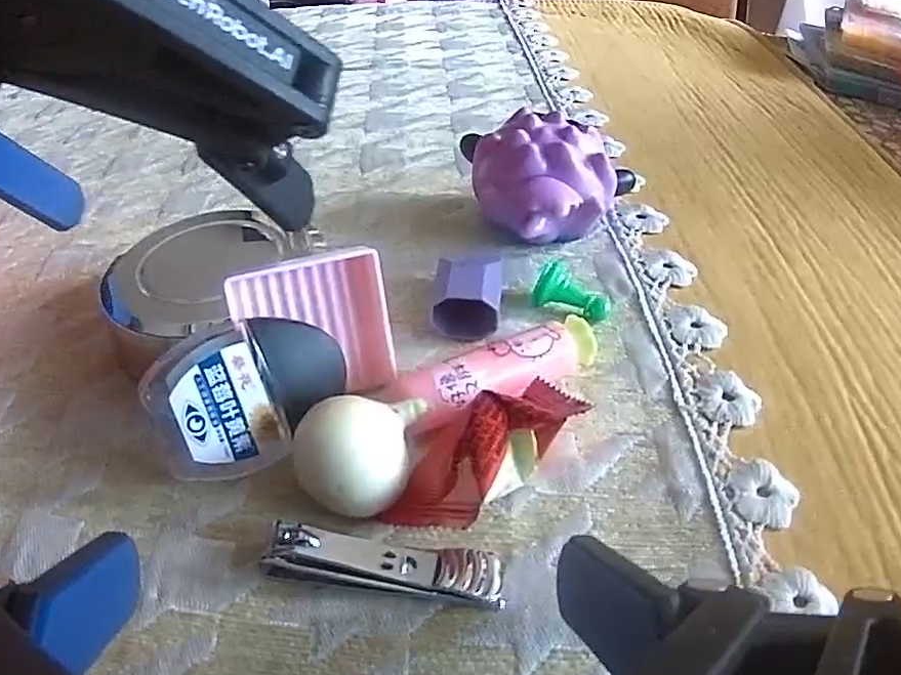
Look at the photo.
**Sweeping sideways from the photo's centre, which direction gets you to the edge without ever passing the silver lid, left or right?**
right

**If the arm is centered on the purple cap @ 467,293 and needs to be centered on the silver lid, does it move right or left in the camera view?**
left

